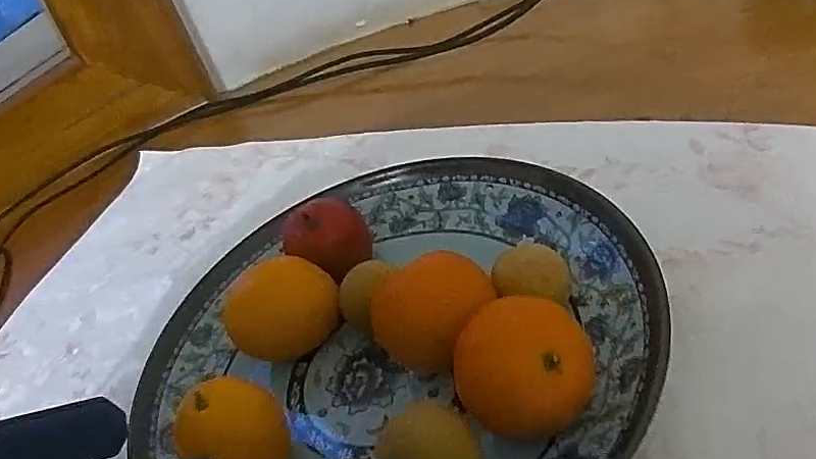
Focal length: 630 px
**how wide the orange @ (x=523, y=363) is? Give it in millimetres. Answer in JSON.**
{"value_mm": 34}

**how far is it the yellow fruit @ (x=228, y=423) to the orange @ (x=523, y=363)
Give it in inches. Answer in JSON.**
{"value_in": 3.2}

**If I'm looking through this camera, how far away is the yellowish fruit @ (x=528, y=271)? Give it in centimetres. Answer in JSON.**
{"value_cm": 17.7}

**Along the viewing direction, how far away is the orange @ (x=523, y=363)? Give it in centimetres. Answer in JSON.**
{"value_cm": 14.6}

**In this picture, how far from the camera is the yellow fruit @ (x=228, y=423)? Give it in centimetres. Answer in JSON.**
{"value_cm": 16.0}

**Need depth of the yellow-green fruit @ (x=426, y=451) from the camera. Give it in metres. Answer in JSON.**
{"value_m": 0.146}

